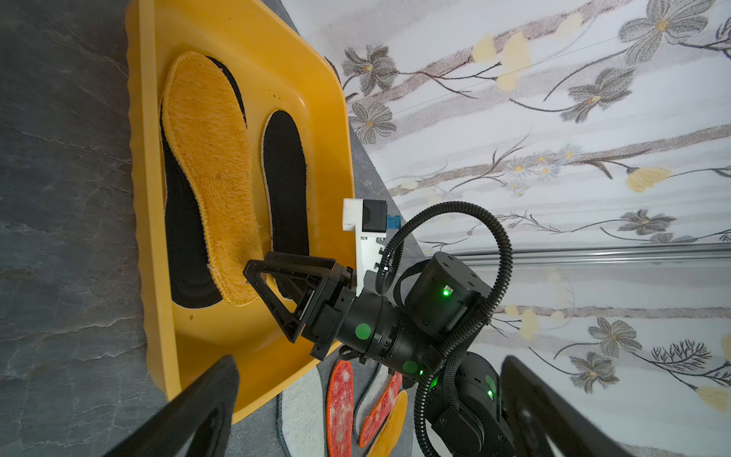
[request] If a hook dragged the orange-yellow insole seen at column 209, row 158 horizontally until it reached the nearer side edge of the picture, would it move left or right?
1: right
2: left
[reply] 2
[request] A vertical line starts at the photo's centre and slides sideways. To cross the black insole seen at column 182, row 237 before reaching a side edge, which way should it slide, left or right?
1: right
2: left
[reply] 2
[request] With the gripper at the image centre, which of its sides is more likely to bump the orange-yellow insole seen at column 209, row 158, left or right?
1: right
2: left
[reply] 2
